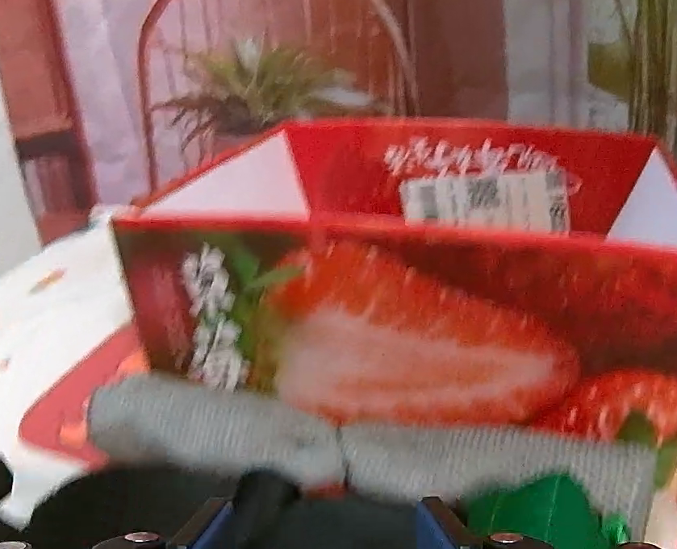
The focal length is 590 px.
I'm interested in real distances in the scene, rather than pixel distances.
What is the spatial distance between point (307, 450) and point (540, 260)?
140mm

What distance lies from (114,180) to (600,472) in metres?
0.869

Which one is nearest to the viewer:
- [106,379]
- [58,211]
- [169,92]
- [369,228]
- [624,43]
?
[369,228]

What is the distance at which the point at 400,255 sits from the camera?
25.4 cm

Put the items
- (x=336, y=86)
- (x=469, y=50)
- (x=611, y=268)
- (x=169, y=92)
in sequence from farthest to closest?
(x=169, y=92) → (x=336, y=86) → (x=469, y=50) → (x=611, y=268)

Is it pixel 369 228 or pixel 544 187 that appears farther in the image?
pixel 544 187

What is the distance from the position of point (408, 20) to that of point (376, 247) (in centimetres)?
49.0

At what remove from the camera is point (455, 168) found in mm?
451

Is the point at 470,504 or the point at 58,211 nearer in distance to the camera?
the point at 470,504

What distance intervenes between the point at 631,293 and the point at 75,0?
34.60 inches

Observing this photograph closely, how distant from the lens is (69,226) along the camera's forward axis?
0.996 m

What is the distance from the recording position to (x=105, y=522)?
235 mm

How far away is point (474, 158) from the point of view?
0.443m

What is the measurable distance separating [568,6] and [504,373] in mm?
497

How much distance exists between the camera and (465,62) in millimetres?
652

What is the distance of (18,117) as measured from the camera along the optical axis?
3.053 feet

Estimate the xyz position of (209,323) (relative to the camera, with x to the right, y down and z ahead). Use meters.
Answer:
(-0.068, 0.025, 0.312)

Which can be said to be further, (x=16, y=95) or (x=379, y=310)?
(x=16, y=95)

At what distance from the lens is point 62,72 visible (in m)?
0.859

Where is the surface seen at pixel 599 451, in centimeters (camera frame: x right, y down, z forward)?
(11.1, 7.1, 23.0)

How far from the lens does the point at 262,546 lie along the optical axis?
0.232 metres

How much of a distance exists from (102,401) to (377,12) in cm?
54.5

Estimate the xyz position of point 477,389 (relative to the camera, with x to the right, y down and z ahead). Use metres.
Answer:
(0.064, 0.052, 0.269)
